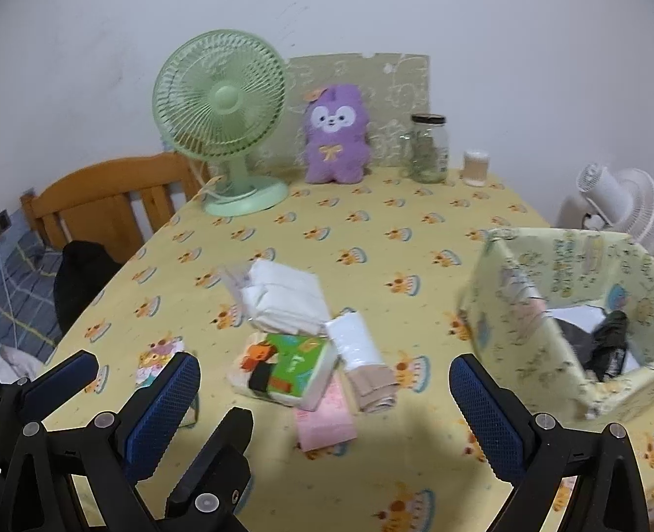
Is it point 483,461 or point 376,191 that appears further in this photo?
point 376,191

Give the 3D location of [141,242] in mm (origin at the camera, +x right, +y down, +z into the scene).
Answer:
(-605, -77, 854)

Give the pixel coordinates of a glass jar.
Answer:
(429, 146)

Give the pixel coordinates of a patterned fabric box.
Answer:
(587, 321)

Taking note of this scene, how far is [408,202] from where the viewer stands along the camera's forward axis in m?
0.506

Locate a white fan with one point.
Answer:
(621, 208)

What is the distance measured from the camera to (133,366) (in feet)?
0.803

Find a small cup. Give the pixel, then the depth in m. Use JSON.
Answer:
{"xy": [475, 168], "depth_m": 0.554}

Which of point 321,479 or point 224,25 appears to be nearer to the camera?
point 321,479

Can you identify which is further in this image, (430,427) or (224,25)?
(224,25)

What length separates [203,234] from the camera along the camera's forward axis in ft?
1.538

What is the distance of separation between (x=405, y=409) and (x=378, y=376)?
0.033 m

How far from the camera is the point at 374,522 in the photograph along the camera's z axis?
131mm

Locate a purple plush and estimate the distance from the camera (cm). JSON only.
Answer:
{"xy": [336, 134], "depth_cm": 56.3}

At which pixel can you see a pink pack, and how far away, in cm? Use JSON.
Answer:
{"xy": [326, 419], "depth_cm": 19.3}

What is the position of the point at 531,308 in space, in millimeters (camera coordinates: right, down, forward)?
(117, 24, 143)

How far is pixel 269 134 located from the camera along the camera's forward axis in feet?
1.541

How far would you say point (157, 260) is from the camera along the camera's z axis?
41.1cm

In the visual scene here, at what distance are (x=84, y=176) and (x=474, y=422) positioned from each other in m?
1.092

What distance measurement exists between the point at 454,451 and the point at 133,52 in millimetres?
983

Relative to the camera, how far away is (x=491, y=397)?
0.078 metres

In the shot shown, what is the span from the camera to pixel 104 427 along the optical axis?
58 mm

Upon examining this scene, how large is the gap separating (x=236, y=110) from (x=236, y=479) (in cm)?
45.0
